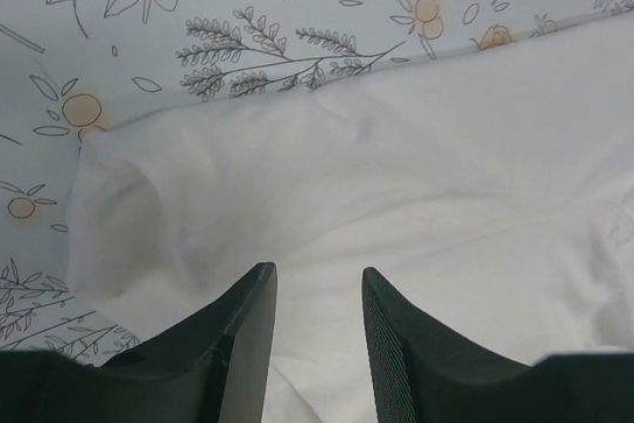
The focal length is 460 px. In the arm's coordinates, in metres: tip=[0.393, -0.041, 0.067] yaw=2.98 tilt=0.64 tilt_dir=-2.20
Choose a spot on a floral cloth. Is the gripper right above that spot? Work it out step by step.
Floral cloth: at (86, 34)
Where the gripper would land: (277, 225)
Gap right in the picture ≈ -0.064 m
Gap up in the picture ≈ 0.076 m
Picture right, in the arm's axes = (cos(yaw), sin(yaw)) = (cos(2.98), sin(2.98)) = (-0.987, 0.161)
Picture up, in the arm's axes = (-sin(yaw), cos(yaw)) = (-0.161, -0.987)
Move = gap right × picture right + gap up × picture up = -0.064 × (-0.987, 0.161) + 0.076 × (-0.161, -0.987) = (0.051, -0.085) m
New position = tip + move = (0.393, -0.041) + (0.051, -0.085) = (0.444, -0.126) m
Length of the move = √(0.051² + (-0.085)²) = 0.099 m
Lined up (within 0.02 m)? 0.099 ≥ 0.02, so no
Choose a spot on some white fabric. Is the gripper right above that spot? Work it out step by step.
White fabric: at (516, 183)
Where the gripper would land: (277, 225)
Gap right in the picture ≈ 0.122 m
Gap up in the picture ≈ 0.011 m
Picture right, in the arm's axes = (cos(yaw), sin(yaw)) = (cos(2.98), sin(2.98)) = (-0.987, 0.161)
Picture up, in the arm's axes = (-sin(yaw), cos(yaw)) = (-0.161, -0.987)
Move = gap right × picture right + gap up × picture up = 0.122 × (-0.987, 0.161) + 0.011 × (-0.161, -0.987) = (-0.122, 0.009) m
New position = tip + move = (0.393, -0.041) + (-0.122, 0.009) = (0.271, -0.032) m
Length of the move = √((-0.122)² + 0.009²) = 0.122 m
Lined up (within 0.02 m)? 0.122 ≥ 0.02, so no
